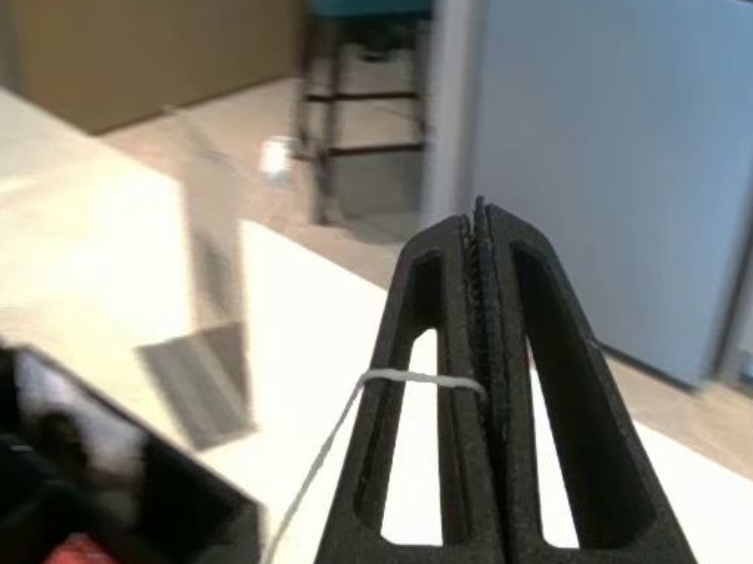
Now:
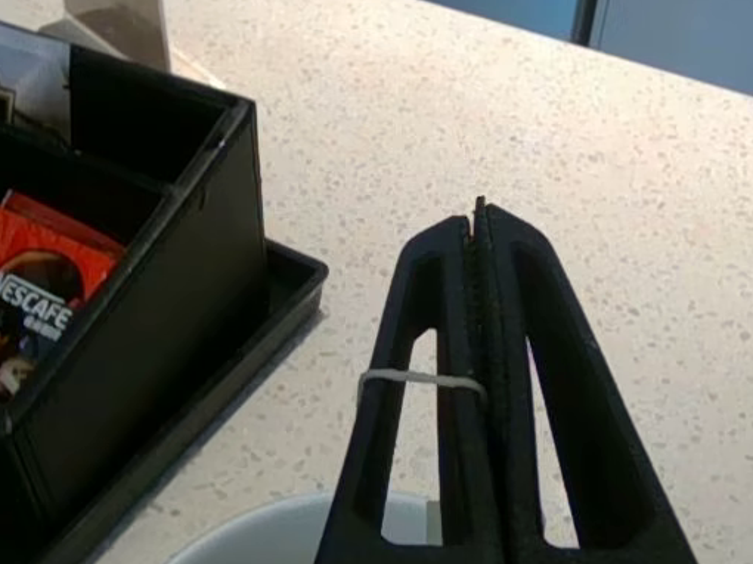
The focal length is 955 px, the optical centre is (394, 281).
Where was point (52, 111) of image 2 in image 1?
[125, 472]
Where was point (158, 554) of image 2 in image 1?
out of view
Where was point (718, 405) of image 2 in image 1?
out of view
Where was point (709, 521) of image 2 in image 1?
out of view
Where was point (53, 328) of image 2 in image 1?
out of view
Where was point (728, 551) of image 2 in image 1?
out of view
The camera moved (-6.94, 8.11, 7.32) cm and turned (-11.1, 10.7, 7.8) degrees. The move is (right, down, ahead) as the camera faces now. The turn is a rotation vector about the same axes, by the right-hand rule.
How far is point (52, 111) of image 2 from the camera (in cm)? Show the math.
Same point in image 1: (125, 472)
Lens distortion: small
Corrected for the turn = (125, 472) rotated by (11.1, -10.7, -7.8) degrees = (-53, 340)
Shift in y = 340 - 111 = 229 px
Pixels from centre = 340 - 281 = 59 px
Depth = (focal length * move down - pixels from centre * move ahead) / shift = (955 * 8.11 - 59 * 7.32) / 229 = (7745.05 - 431.88) / 229 = 7313.17 / 229 = 31.9 cm
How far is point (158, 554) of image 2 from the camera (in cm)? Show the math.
Same point in image 1: out of view, so can't triangulate
Estimated depth ~ 27.8 cm
